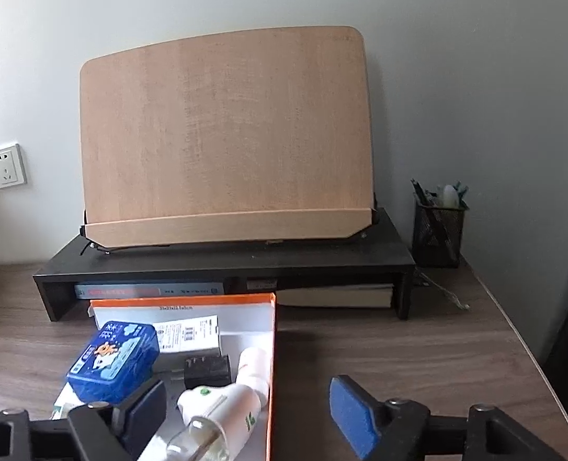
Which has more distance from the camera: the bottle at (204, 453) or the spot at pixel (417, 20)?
The spot at pixel (417, 20)
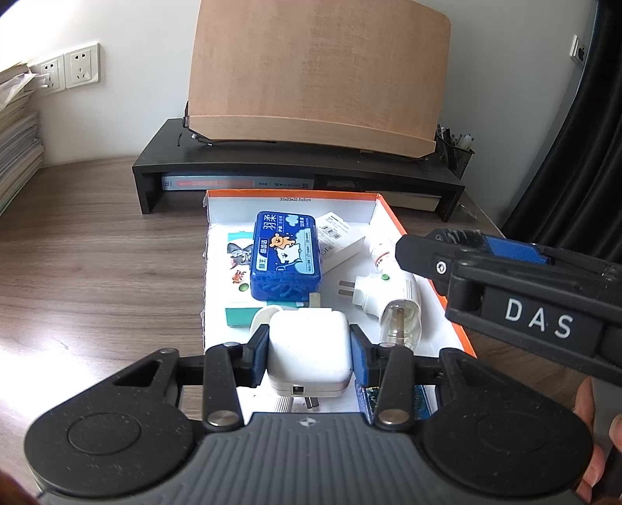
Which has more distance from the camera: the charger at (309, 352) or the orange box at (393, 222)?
The orange box
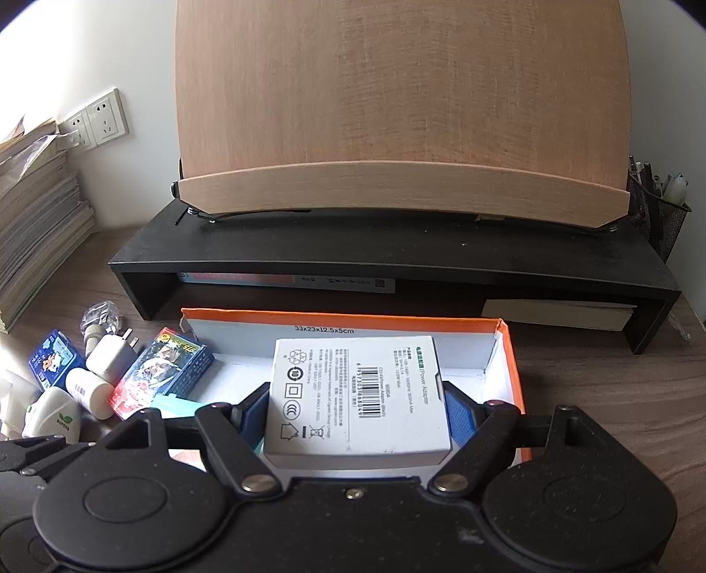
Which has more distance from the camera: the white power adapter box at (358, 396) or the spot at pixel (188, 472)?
The white power adapter box at (358, 396)
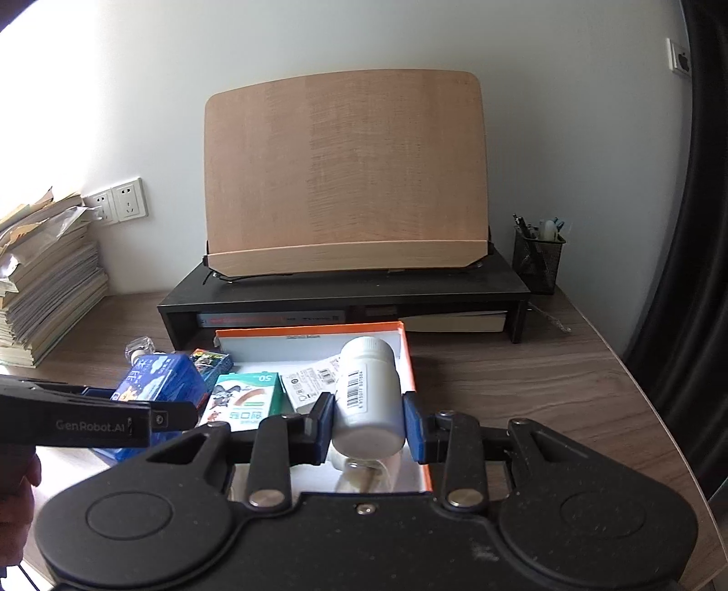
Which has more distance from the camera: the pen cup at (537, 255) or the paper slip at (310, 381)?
The pen cup
